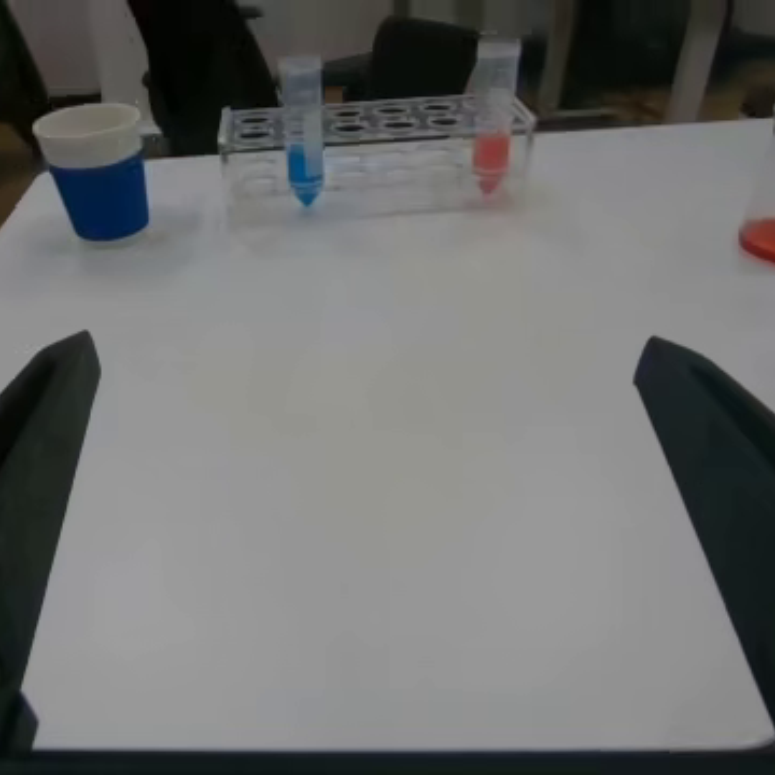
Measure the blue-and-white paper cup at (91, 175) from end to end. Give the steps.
True size ≈ 10.3 cm
Edges: (84, 107), (98, 242)
Size in pixels = √((98 − 84)² + (242 − 107)²) = 136 px
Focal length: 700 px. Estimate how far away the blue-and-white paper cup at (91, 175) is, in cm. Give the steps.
Depth = focal length × true size ÷ size in pixels = 700 × 10.3 ÷ 136 = 53.0 cm
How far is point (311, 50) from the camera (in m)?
3.208
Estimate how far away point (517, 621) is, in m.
0.275
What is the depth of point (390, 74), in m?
1.108
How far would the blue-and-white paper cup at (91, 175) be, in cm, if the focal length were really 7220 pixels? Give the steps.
Depth = focal length × true size ÷ size in pixels = 7220 × 10.3 ÷ 136 = 546.8 cm
